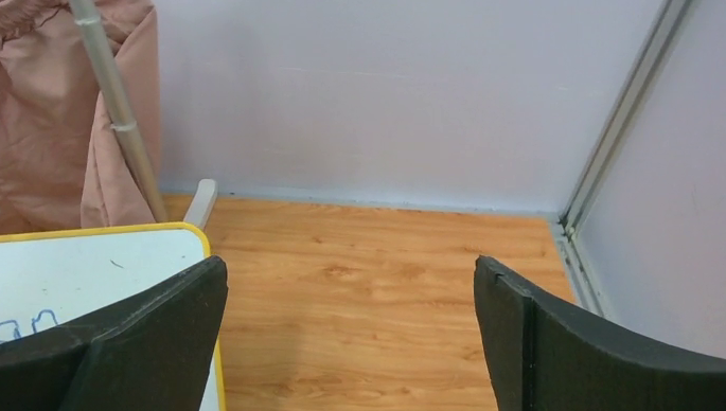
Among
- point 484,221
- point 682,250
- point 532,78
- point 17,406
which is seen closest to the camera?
point 17,406

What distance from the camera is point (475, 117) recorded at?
71.6 cm

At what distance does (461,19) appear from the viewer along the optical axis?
62.2cm

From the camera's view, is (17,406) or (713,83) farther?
(713,83)

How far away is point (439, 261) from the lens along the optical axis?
2.360 feet

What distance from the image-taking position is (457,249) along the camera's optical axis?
0.743 metres

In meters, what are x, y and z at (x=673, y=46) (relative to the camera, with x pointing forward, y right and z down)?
(0.599, 0.416, -0.213)

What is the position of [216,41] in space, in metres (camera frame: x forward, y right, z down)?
(0.649, -0.208, -0.233)

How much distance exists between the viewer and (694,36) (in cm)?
56.3

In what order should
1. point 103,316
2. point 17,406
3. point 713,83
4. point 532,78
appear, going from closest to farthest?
point 17,406
point 103,316
point 713,83
point 532,78

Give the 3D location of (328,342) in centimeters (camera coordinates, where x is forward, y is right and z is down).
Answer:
(60.2, -4.6, 18.1)

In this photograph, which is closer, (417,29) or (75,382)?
(75,382)

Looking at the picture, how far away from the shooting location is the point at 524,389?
101mm

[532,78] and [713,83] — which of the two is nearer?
[713,83]

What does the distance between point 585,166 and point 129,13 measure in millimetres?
703

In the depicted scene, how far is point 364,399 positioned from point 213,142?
47.1cm

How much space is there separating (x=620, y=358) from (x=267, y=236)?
0.699 metres

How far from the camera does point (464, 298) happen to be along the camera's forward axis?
0.670m

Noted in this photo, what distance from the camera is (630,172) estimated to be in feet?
2.233

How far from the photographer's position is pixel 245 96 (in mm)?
704

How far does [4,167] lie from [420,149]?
56.2cm

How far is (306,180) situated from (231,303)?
259 millimetres

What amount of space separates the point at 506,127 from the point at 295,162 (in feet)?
1.158
